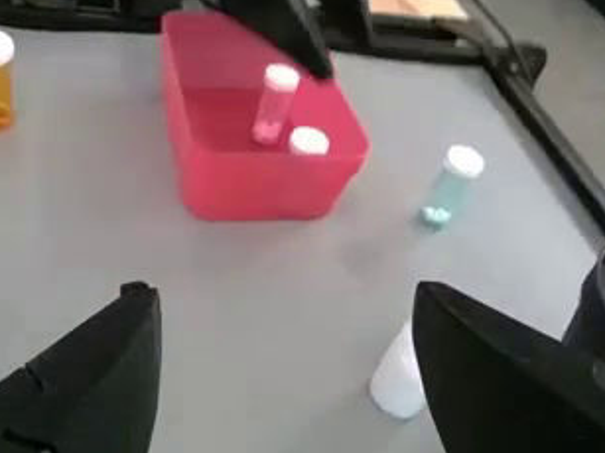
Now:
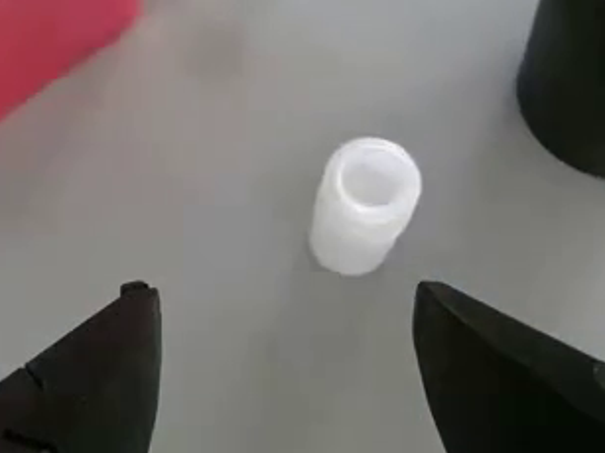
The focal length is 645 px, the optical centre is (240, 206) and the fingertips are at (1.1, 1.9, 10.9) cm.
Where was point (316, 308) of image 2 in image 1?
[360, 423]
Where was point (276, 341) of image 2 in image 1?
[323, 426]
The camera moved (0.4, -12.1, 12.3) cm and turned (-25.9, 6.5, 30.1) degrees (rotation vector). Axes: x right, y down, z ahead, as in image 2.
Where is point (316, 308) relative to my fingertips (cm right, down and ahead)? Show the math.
In image 1: (360, 423)
Lens distortion: small
Corrected for the turn = (360, 423) rotated by (25.9, -6.5, -30.1) degrees = (300, 68)
Shift in y = 68 − 308 = -240 px
Pixels from centre = 68 − 206 = -138 px
Depth = (focal length × move down − pixels from centre × move ahead) ÷ shift = (645 × (-12.1) − (-138) × 12.3) ÷ (-240) = (-7804.5 − (-1697.4)) ÷ (-240) = -6107.1 ÷ (-240) = 25.4 cm
Right of the camera = (x − centre x) × depth ÷ focal length = (316 − 240) × 25.4 ÷ 645 = 3.0 cm
Down from the camera = (y − centre y) × depth ÷ focal length = (308 − 206) × 25.4 ÷ 645 = 4.0 cm
Offset = (right, down, depth) − fingertips = (3.0, 4.0, 25.4) − (1.1, 1.9, 10.9) = (1.9, 2.1, 14.5) cm
Between the fingers? no
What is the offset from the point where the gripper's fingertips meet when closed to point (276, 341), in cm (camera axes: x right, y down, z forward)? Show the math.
In image 1: (323, 426)
Lens distortion: small
Corrected for the turn = (323, 426) rotated by (25.9, -6.5, -30.1) degrees = (270, 89)
Shift in y = 89 − 341 = -252 px
Pixels from centre = 89 − 206 = -117 px
Depth = (focal length × move down − pixels from centre × move ahead) ÷ shift = (645 × (-12.1) − (-117) × 12.3) ÷ (-252) = (-7804.5 − (-1439.1)) ÷ (-252) = -6365.4 ÷ (-252) = 25.3 cm
Right of the camera = (x − centre x) × depth ÷ focal length = (276 − 240) × 25.3 ÷ 645 = 1.4 cm
Down from the camera = (y − centre y) × depth ÷ focal length = (341 − 206) × 25.3 ÷ 645 = 5.3 cm
Offset = (right, down, depth) − fingertips = (1.4, 5.3, 25.3) − (1.1, 1.9, 10.9) = (0.3, 3.4, 14.4) cm
Between the fingers? no
